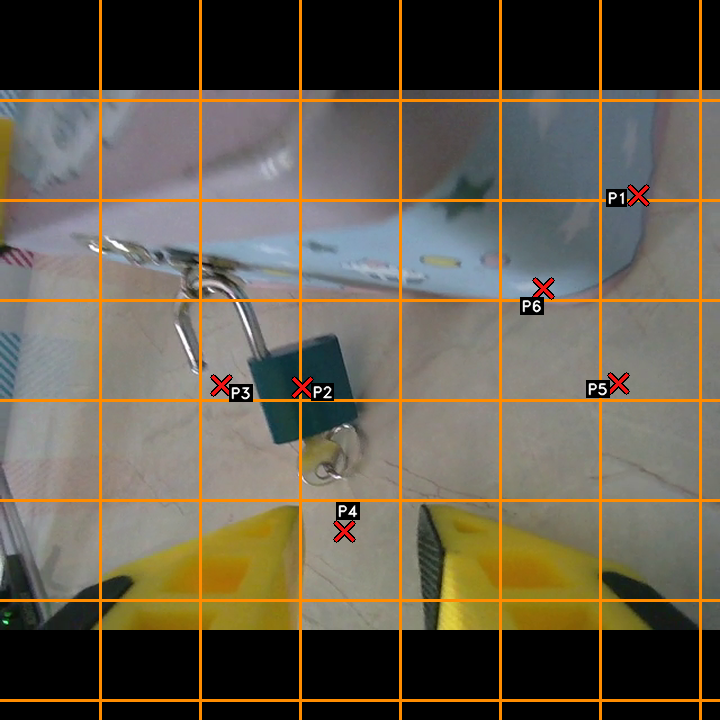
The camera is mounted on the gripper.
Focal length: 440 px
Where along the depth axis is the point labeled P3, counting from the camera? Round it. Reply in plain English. Measured from the camera, the point labeled P3 is 18 centimetres away.
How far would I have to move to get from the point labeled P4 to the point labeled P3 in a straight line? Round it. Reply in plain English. Straight-line distance, the point labeled P4 to the point labeled P3: 9 centimetres.
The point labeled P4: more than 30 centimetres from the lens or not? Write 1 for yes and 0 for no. 0
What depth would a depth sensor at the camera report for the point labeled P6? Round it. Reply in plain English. The distance from the camera to the point labeled P6 is 8 centimetres.
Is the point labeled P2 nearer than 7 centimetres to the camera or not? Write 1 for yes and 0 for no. 0
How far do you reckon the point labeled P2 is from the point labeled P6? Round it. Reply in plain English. The estimated distance from the point labeled P6 to the point labeled P2 is 6 centimetres.
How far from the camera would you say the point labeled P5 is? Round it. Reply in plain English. The point labeled P5 sits 8 centimetres from the camera.
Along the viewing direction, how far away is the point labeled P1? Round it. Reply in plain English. The depth of the point labeled P1 is 8 centimetres.
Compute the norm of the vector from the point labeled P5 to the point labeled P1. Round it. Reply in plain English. Straight-line distance, the point labeled P5 to the point labeled P1: 3 centimetres.
